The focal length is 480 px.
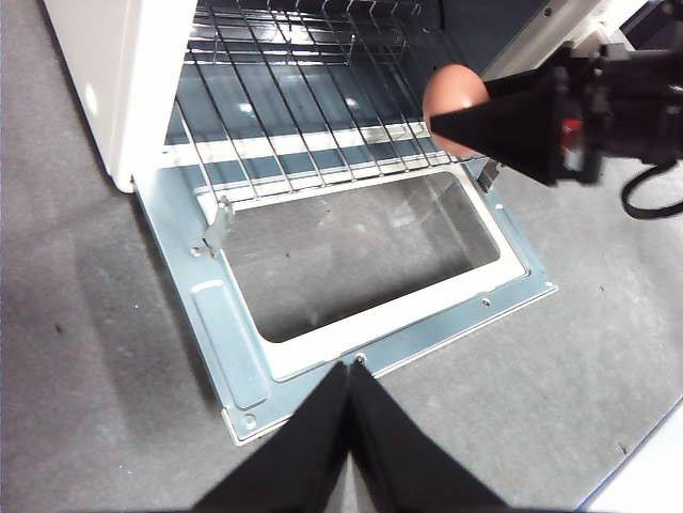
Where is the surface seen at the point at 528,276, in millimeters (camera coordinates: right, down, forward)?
(147, 16, 399)

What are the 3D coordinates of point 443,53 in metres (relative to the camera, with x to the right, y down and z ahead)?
(0.087, -0.188, 0.451)

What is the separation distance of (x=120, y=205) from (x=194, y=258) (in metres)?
0.07

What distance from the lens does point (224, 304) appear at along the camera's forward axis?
0.28 metres

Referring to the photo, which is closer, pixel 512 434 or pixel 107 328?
pixel 107 328

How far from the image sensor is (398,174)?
394 mm

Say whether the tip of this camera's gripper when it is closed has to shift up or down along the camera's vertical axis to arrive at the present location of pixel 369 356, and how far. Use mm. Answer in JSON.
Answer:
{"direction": "down", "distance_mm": 32}

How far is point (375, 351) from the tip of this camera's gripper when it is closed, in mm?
185

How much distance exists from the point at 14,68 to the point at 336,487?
363mm

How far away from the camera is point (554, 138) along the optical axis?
282 millimetres

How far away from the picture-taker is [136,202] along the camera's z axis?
32.1 cm

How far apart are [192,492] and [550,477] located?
0.864 feet

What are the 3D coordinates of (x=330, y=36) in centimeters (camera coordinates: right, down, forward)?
(-1.8, -20.1, 44.4)

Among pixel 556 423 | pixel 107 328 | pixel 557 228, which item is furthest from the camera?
pixel 557 228

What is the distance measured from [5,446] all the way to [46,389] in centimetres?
3.1

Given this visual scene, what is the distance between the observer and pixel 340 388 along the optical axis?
103mm

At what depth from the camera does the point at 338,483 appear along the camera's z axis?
9.9 centimetres

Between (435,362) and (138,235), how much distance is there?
230 mm

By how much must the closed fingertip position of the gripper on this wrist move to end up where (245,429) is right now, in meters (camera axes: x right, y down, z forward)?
(-0.054, 0.059, 0.126)

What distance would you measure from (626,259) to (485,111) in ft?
1.17

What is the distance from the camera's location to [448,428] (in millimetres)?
349

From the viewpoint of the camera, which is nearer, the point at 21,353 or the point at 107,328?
the point at 21,353

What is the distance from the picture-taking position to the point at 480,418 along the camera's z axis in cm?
36.6

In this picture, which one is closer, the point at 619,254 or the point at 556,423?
the point at 556,423

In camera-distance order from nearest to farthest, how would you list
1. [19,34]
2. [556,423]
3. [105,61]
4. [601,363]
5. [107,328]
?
[105,61]
[107,328]
[19,34]
[556,423]
[601,363]

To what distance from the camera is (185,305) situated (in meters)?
0.27

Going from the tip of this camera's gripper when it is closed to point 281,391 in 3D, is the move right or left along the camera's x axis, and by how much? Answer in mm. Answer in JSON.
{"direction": "left", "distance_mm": 39}
